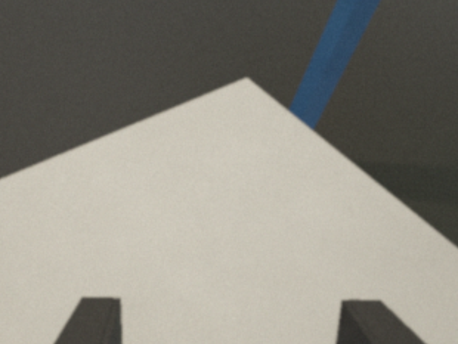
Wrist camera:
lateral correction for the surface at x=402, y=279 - right
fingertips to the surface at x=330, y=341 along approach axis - 10.0 centimetres
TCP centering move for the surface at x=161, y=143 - 2.5 centimetres to the left and 1.8 centimetres up
